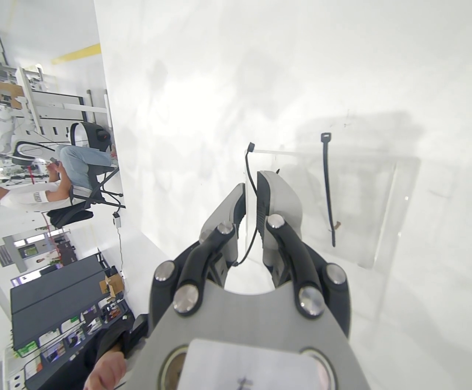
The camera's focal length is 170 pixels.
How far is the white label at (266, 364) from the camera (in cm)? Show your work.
Actual size ≈ 3.7 cm
Endpoints: (184, 364), (316, 364)
Size in the image = 316 − 184 = 132 px
Distance = focal length × actual size / size in the image = 170 × 3.7 / 132 = 4.8 cm
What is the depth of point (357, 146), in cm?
11.3
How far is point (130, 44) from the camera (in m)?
0.259
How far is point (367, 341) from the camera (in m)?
0.134
